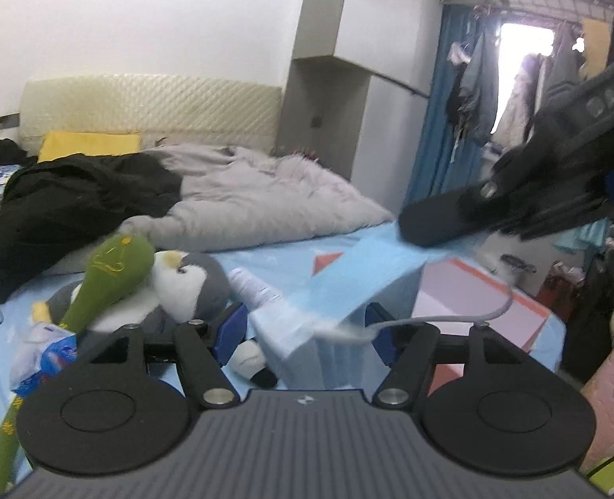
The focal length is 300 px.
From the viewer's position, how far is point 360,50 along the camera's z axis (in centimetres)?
158.0

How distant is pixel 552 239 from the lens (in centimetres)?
101.2

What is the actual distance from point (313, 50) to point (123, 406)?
2.085m

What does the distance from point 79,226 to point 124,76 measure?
146.6cm

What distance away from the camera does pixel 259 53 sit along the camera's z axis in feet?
5.752

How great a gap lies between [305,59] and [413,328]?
2.144m

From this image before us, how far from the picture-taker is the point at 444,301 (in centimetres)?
61.3

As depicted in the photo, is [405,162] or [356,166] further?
[405,162]

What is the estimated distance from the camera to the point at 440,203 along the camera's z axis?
0.319 feet

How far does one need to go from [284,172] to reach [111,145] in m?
1.015

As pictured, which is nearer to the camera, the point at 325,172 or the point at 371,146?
the point at 325,172

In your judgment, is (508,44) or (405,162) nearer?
(508,44)

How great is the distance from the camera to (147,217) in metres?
0.567

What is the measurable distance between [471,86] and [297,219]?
119.3 cm

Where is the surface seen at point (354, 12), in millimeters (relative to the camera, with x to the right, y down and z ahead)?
(299, -1496, 1405)

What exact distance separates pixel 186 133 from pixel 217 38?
0.707 metres

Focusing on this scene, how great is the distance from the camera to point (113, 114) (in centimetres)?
135.1

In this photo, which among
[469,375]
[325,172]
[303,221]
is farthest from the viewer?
[325,172]

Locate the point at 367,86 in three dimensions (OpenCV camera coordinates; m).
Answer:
(0.418, -1.127, 1.799)

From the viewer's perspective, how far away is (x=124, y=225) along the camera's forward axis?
0.531 metres

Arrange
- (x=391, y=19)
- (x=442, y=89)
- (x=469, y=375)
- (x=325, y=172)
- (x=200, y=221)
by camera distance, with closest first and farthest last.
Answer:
(x=469, y=375), (x=200, y=221), (x=325, y=172), (x=391, y=19), (x=442, y=89)

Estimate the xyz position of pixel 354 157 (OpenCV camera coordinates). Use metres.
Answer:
(0.341, -0.651, 2.023)

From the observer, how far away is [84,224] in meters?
0.446
